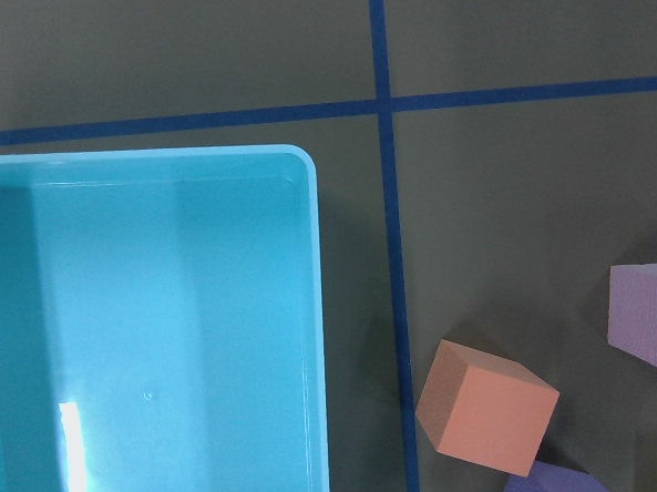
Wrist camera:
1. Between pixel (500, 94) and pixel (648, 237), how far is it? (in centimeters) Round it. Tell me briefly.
The distance from pixel (648, 237) to pixel (500, 94) is 15 centimeters.
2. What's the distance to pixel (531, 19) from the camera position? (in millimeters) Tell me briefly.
Pixel (531, 19) is at a depth of 364 millimeters.
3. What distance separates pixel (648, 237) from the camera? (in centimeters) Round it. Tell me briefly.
Looking through the camera, pixel (648, 237) is about 38 centimeters away.
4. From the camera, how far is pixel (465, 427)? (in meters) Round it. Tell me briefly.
From where the picture was taken, pixel (465, 427) is about 0.32 meters away.
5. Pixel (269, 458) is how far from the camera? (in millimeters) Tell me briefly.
Looking through the camera, pixel (269, 458) is about 378 millimeters away.
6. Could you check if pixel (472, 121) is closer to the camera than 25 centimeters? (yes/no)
No
